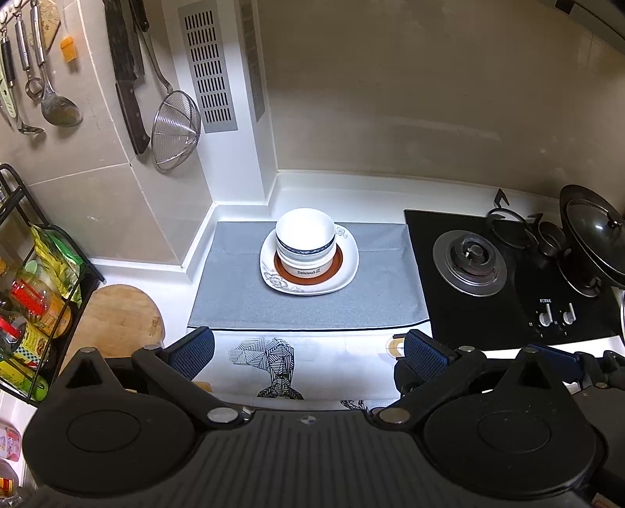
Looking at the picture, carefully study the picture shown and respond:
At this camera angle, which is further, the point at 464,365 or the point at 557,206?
the point at 557,206

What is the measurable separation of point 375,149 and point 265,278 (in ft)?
1.490

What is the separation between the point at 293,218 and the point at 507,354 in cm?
54.3

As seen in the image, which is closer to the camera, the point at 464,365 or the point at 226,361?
the point at 464,365

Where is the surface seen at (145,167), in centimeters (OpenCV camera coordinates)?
(-29.1, -17.1, 44.4)

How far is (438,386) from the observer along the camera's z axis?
0.072 m

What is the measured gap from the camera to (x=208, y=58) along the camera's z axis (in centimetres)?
45.2

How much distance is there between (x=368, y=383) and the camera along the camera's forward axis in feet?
1.617

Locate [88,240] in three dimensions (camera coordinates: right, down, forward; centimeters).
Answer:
(-54.5, -5.8, 57.4)

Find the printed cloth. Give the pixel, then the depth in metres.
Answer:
(274, 364), 0.517 metres

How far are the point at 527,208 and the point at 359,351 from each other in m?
0.734

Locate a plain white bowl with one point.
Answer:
[305, 227]

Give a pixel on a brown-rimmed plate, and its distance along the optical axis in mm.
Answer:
[281,275], 620 mm

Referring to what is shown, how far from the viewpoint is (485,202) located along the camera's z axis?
2.573 feet

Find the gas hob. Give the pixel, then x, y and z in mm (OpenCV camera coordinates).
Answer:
(469, 260), at (370, -8, 614)

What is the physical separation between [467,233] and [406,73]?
0.439 meters

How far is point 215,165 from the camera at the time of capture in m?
0.660

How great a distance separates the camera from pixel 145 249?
58.1 cm

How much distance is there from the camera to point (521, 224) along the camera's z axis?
0.727 metres

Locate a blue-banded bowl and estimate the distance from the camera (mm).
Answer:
(305, 250), 559 mm

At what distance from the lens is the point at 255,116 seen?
0.588m

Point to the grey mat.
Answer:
[305,305]

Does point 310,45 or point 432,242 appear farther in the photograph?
point 432,242
